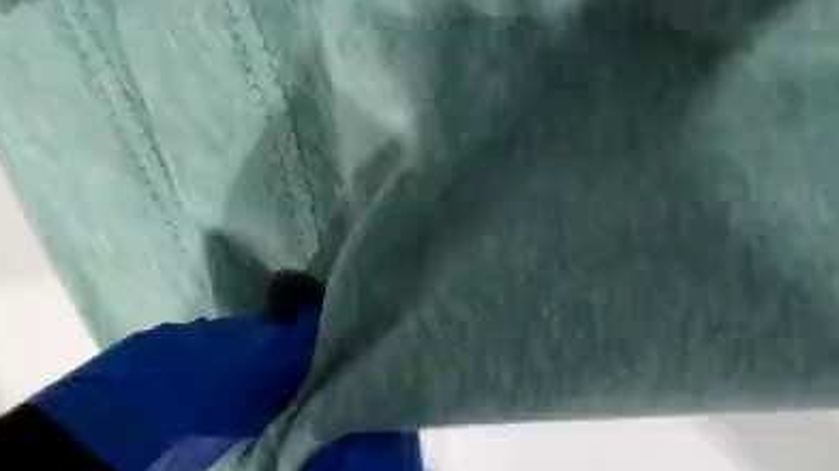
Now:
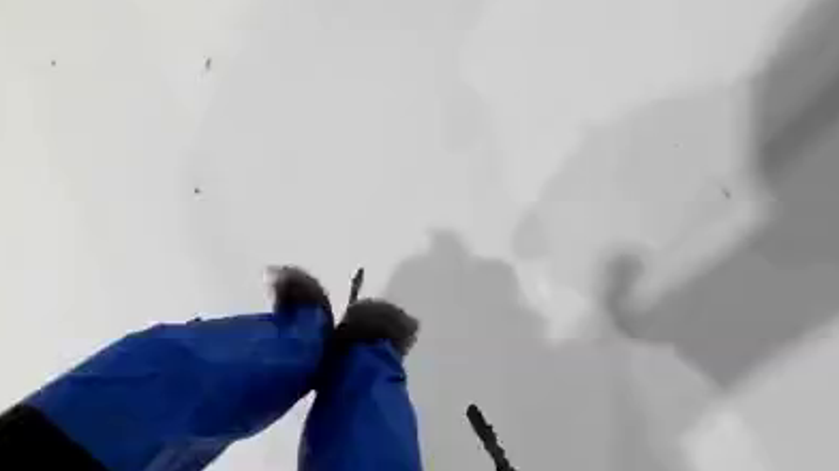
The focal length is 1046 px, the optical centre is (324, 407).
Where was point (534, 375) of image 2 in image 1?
out of view
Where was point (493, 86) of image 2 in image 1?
out of view
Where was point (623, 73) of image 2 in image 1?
out of view
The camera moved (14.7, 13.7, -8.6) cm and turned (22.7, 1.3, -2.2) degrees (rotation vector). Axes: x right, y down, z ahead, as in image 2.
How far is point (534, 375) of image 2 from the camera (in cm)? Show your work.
Same point in image 1: out of view, so can't triangulate
Depth ≈ 18.6 cm
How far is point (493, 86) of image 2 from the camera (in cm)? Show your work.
Same point in image 1: out of view, so can't triangulate
Depth ≈ 18.5 cm
